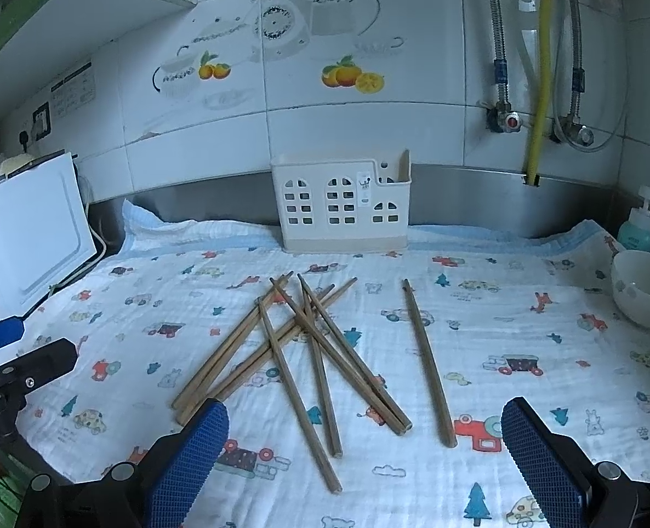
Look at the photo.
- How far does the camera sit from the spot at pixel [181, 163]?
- approx. 603 mm
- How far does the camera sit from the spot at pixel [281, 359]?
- approx. 294 mm
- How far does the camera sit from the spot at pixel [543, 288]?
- approx. 364 mm
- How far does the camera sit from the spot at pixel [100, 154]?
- approx. 616 mm
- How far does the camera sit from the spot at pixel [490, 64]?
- approx. 434 mm
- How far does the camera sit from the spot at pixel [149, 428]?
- approx. 238 mm
